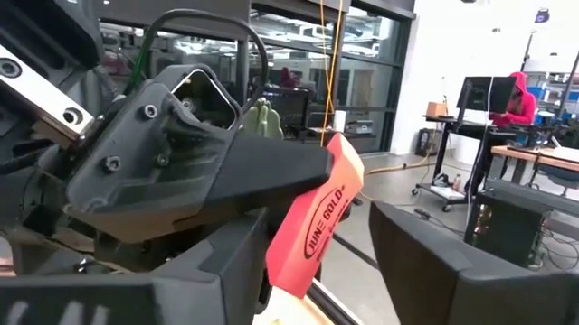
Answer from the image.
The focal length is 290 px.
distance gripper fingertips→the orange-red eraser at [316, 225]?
1.3 cm
